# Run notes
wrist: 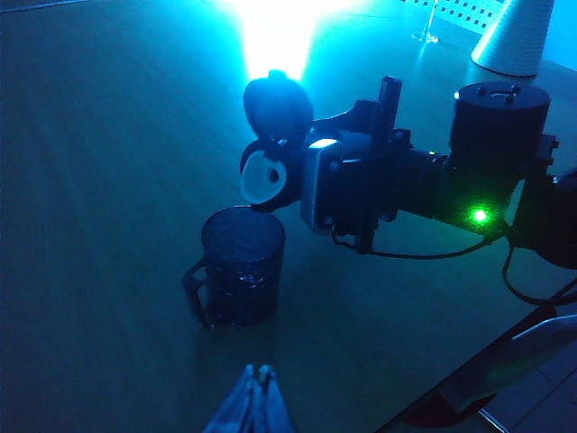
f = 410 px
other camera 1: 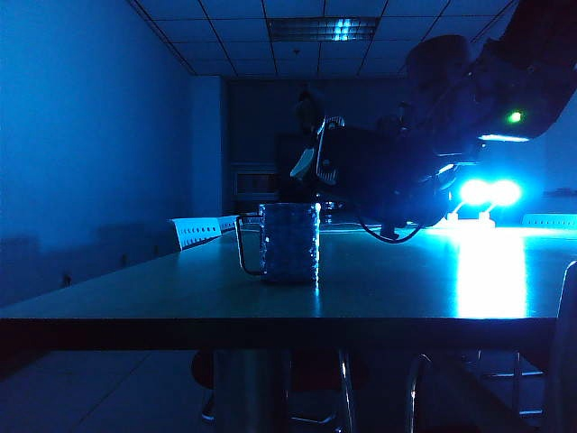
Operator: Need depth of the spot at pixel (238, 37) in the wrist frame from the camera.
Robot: 1.070 m
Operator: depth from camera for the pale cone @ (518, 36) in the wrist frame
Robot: 0.976 m
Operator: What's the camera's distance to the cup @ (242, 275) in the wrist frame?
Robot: 0.365 m
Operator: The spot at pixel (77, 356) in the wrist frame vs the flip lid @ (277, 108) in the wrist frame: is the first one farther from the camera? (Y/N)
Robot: Y
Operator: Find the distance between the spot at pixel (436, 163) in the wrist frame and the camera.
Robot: 0.339 m
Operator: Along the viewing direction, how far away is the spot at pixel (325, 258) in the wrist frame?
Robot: 0.500 m
